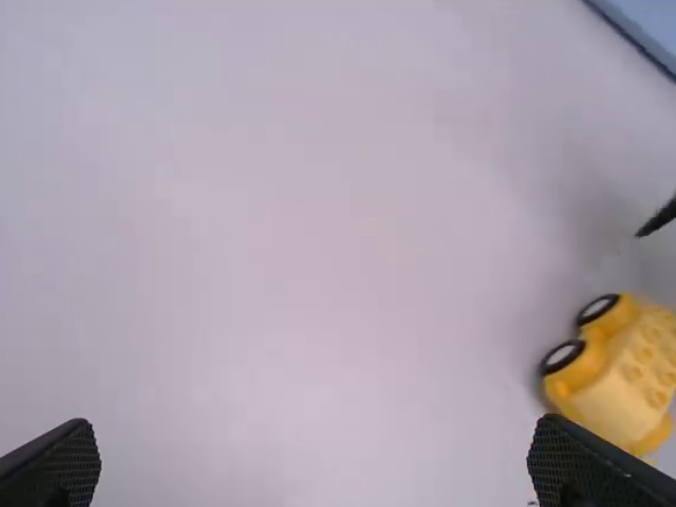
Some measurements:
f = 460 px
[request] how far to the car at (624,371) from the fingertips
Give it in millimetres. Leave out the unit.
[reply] 201
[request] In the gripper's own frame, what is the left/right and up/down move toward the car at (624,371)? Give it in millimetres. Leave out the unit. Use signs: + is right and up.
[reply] (154, -68)
